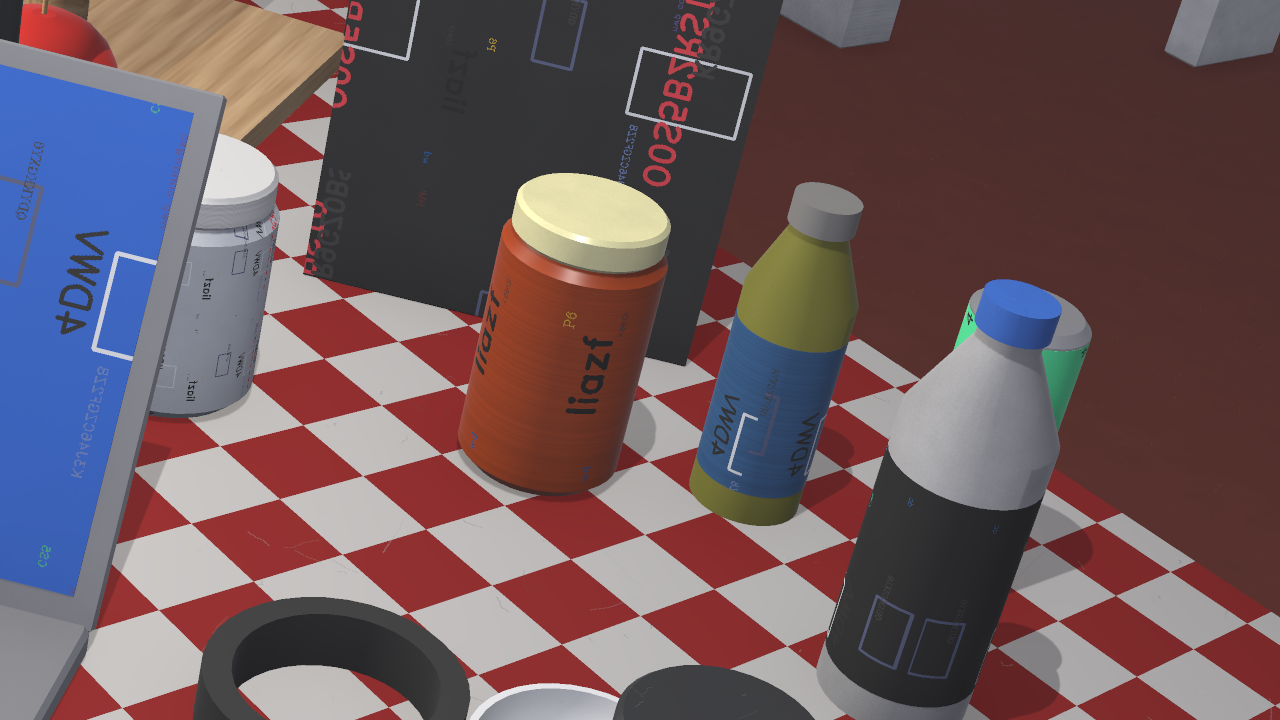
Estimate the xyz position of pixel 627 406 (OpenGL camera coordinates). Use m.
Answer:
(-0.005, -0.020, -1.034)

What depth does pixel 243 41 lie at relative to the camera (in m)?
1.364

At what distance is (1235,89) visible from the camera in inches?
147.96

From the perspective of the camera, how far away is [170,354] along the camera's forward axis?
100.3cm

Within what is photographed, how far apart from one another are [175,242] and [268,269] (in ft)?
0.505

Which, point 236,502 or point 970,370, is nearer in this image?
point 970,370

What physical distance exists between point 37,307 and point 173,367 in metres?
0.145

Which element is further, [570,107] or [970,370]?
[570,107]

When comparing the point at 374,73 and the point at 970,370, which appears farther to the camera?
the point at 374,73

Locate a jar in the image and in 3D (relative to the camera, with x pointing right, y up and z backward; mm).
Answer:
(564, 334), at (-32, 11, -994)

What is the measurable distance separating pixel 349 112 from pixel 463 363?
0.428ft

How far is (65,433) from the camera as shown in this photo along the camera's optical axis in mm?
866

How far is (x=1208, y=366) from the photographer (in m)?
2.832

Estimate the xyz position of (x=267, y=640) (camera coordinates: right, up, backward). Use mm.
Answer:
(-138, -104, -879)

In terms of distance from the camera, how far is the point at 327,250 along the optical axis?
1159 mm

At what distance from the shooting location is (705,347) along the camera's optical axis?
119.5cm

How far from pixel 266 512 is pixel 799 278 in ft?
0.799

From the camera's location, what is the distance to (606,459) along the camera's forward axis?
1039mm
